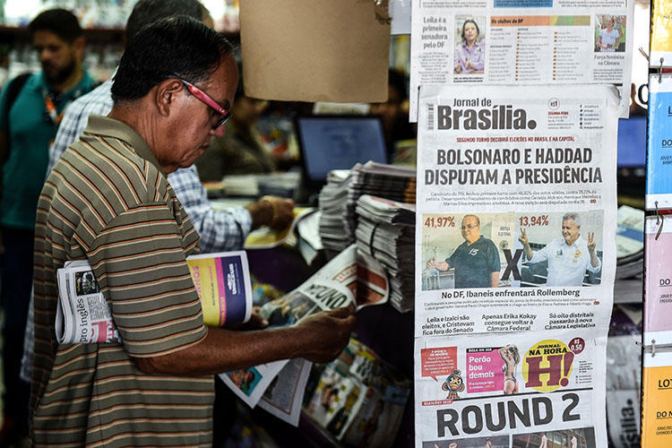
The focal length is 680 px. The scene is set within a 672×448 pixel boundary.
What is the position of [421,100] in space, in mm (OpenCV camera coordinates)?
(145, -208, 1145)

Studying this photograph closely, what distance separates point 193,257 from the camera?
1456 mm

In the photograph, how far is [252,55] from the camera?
150 cm

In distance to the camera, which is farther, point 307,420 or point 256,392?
point 307,420

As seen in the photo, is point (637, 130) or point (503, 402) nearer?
point (503, 402)

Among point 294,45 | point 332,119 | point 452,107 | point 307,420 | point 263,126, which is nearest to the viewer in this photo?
point 452,107

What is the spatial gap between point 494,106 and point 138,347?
30.5 inches

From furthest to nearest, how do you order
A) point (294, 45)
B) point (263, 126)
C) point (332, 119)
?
point (263, 126) → point (332, 119) → point (294, 45)

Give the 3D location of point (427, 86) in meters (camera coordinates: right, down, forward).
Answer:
(0.16, -0.23, 1.15)

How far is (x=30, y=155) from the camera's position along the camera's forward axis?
323 cm

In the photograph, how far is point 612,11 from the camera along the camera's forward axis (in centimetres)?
117

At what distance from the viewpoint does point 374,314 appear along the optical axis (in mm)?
1859

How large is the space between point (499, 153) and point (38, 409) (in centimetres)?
107

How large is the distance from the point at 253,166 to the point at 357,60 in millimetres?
2882

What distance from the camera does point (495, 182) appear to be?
3.87 ft

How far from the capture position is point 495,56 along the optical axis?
1154mm

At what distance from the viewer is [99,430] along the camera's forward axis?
1.33 meters

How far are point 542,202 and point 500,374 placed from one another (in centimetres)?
32

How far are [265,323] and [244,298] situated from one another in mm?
255

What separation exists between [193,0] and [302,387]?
1.17m

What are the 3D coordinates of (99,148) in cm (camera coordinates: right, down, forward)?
(-46, -15, 132)

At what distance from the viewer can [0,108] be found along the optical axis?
130 inches

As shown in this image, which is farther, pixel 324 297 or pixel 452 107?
pixel 324 297
